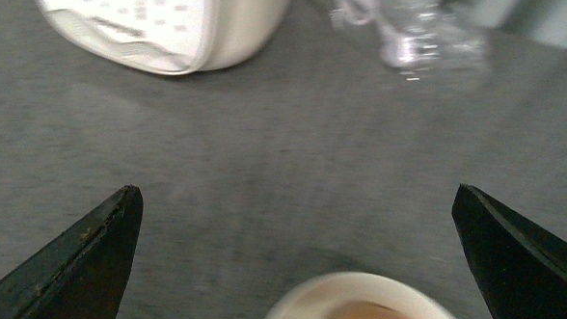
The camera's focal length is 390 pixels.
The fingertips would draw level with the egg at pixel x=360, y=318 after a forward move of four centimetres.
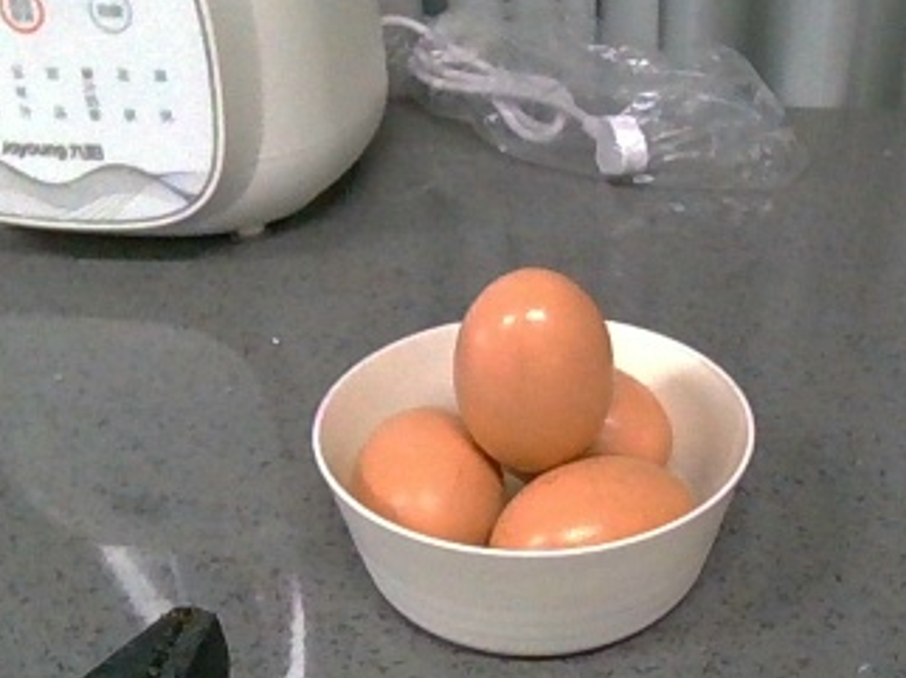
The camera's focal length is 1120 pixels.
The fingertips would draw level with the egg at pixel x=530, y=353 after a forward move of eighteen centimetres.
